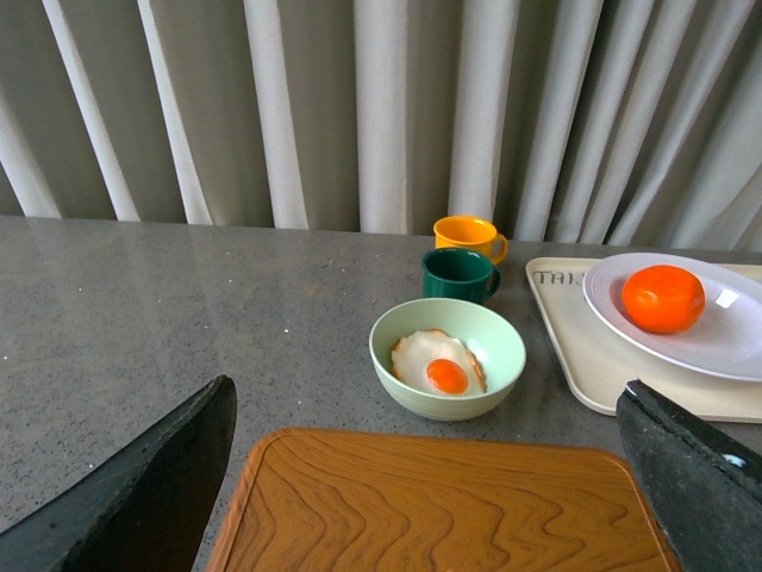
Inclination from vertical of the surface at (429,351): 79°
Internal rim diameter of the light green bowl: 12.7 cm
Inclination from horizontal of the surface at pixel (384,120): 84°
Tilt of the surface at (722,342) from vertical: 88°
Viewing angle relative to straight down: 59°
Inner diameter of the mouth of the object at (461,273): 6.6 cm
